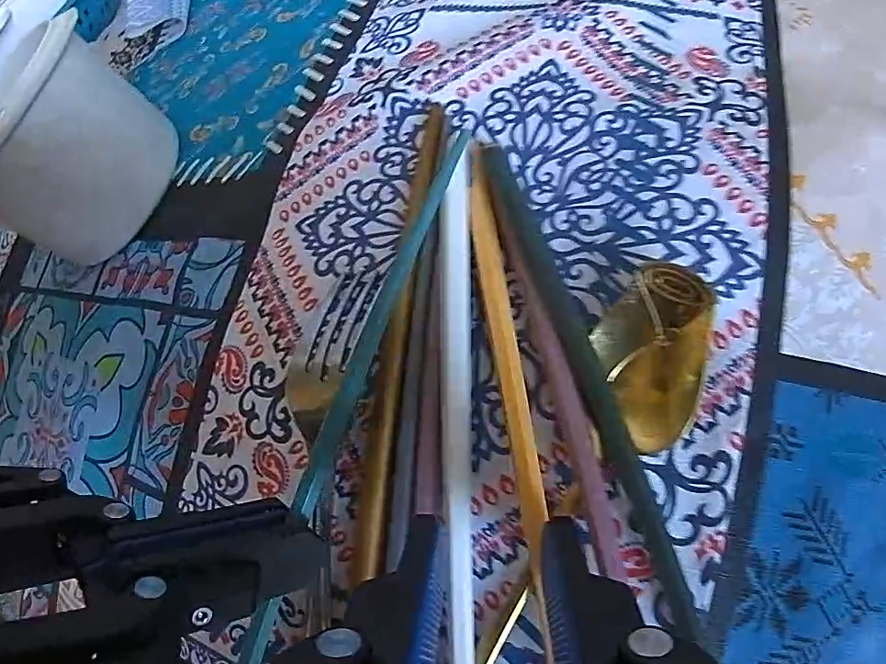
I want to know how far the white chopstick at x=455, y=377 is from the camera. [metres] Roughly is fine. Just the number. 0.15
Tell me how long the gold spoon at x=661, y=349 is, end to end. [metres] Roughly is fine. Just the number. 0.04
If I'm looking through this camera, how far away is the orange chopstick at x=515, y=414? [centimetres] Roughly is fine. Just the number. 14
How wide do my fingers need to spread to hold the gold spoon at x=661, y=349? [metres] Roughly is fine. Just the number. 0.03
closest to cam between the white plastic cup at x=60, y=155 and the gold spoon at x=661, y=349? gold spoon
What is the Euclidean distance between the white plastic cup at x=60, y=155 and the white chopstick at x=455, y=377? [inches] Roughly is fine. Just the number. 7
